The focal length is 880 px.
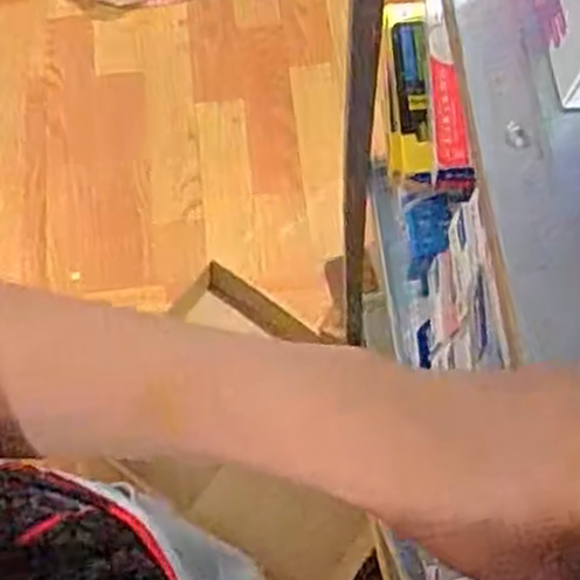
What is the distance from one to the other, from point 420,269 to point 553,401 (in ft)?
1.285

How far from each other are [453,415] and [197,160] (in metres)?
1.248

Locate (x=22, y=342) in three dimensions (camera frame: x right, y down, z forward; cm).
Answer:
(-8.7, 1.7, 30.0)

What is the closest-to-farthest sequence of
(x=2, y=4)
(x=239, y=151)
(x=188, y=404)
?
(x=188, y=404) → (x=239, y=151) → (x=2, y=4)

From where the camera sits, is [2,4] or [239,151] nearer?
[239,151]

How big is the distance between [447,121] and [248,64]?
1053 mm

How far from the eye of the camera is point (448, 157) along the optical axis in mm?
537

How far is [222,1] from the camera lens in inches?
60.94

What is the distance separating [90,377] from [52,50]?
1.416 metres

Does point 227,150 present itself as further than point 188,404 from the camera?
Yes

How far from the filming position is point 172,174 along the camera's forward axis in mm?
1480

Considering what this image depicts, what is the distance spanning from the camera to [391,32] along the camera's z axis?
61.5cm

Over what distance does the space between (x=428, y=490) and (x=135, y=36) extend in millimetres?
1432

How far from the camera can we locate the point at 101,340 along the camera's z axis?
0.975 feet

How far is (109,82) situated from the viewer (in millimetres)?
1557

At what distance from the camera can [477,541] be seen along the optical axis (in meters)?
0.235

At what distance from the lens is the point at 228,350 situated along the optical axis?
288 millimetres

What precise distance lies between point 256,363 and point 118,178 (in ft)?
4.254

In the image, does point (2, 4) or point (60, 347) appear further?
point (2, 4)

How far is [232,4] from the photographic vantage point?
60.84 inches

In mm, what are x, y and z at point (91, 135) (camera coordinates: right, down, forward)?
(-344, -273, 1563)

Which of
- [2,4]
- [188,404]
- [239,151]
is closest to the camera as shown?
[188,404]

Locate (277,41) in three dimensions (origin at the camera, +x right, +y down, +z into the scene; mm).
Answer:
(-21, -443, 1543)
